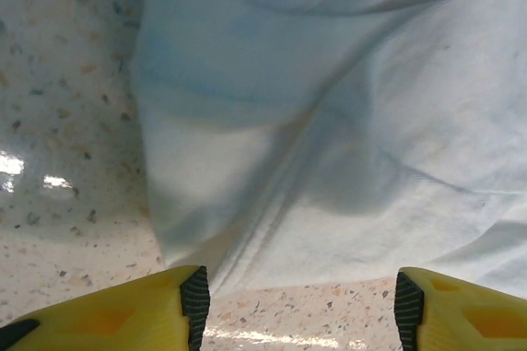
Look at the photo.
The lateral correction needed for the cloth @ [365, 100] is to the right.
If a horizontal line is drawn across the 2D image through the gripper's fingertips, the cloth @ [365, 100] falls above it.
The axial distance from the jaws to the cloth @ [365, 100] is 3.1 cm.
